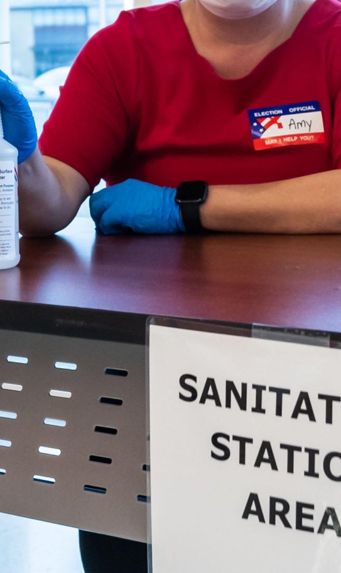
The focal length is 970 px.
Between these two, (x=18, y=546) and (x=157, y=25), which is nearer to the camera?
(x=157, y=25)

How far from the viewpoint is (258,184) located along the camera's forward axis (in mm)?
1187

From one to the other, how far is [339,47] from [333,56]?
0.05 ft

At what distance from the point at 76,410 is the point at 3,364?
0.07 metres

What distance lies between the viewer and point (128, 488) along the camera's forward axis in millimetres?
699

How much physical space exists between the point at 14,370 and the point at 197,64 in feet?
2.41

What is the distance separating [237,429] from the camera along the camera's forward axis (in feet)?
2.01

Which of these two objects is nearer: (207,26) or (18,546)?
(207,26)

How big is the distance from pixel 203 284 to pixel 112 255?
0.21 metres

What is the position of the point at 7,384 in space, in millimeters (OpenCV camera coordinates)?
(-125, 75, 742)

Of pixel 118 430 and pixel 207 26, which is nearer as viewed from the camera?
pixel 118 430

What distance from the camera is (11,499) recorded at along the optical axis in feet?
2.44

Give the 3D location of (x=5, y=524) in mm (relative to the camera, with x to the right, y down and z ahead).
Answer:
(-377, 542, 2213)

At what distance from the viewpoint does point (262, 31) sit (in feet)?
4.46

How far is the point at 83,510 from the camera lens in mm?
718

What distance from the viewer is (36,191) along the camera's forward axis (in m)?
1.11

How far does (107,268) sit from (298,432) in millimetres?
315

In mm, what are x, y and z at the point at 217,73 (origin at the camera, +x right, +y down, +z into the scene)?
(65, -296, 1347)

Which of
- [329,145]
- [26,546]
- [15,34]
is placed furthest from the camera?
[15,34]

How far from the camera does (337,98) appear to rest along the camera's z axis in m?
1.31

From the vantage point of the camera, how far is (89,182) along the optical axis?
4.52 ft

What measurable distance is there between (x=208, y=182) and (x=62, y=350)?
0.67 m

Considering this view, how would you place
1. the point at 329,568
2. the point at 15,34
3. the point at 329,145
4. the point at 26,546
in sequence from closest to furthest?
the point at 329,568 < the point at 329,145 < the point at 26,546 < the point at 15,34
